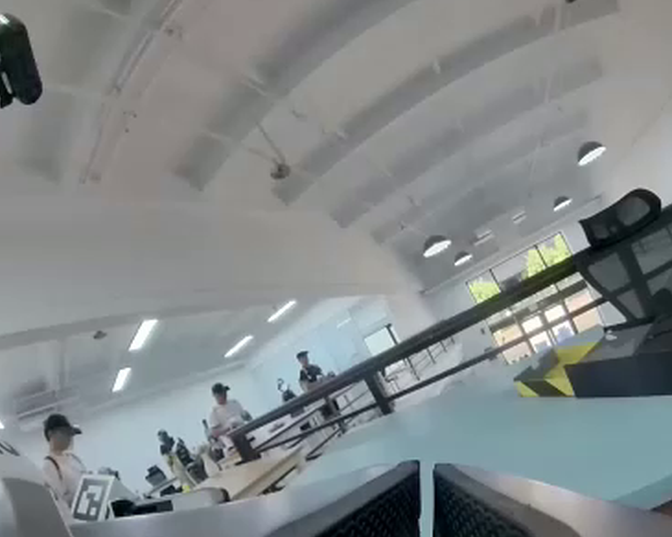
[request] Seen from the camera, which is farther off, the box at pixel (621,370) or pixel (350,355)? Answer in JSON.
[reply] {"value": "pixel (350,355)"}
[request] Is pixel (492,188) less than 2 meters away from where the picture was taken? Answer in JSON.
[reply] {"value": false}
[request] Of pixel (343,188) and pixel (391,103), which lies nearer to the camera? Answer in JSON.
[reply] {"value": "pixel (391,103)"}
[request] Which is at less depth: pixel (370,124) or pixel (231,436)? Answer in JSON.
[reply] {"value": "pixel (231,436)"}
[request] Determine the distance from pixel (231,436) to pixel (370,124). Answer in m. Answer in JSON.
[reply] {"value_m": 3.84}
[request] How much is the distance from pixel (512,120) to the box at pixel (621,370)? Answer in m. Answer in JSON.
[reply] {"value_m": 4.98}
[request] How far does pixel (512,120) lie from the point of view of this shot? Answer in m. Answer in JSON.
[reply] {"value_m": 3.81}
